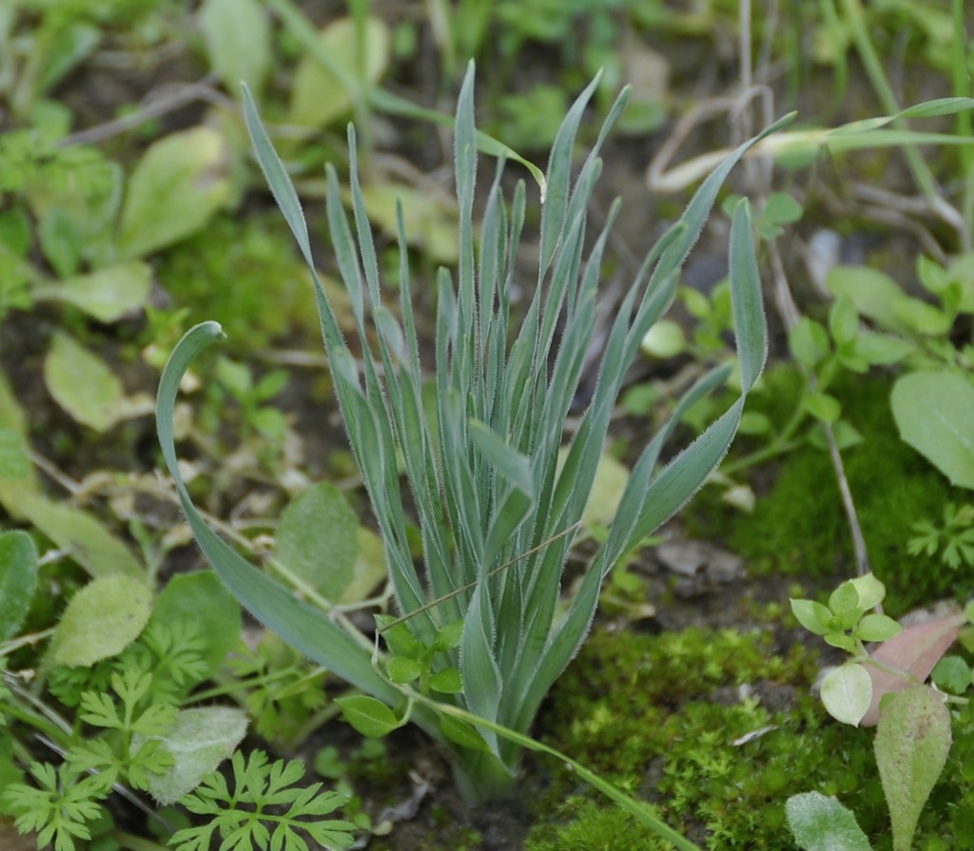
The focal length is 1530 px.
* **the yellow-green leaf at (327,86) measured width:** 18 mm
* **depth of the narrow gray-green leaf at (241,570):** 278 mm
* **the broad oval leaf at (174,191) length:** 41 mm
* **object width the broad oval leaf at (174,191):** 23 mm
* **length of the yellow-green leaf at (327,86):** 38 mm
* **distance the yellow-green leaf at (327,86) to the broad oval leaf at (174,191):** 59 mm
